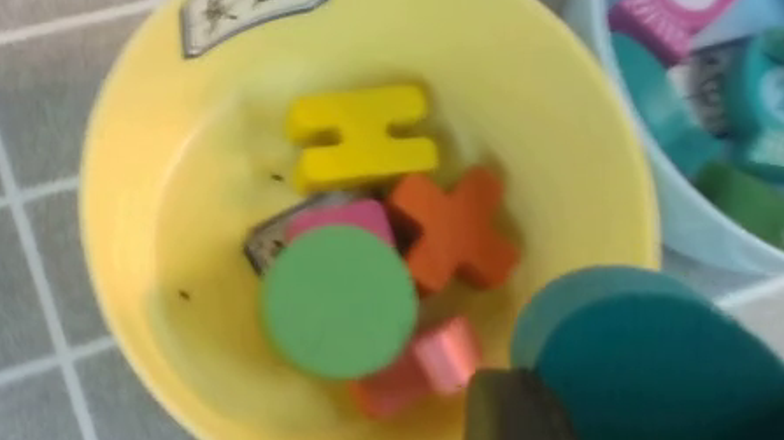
The green disc seen at (337, 290) measures 1.3 inches across.
The camera is separated from the green disc seen at (337, 290) by 9.2 inches.
The yellow bowl sits 9.9 inches from the camera.
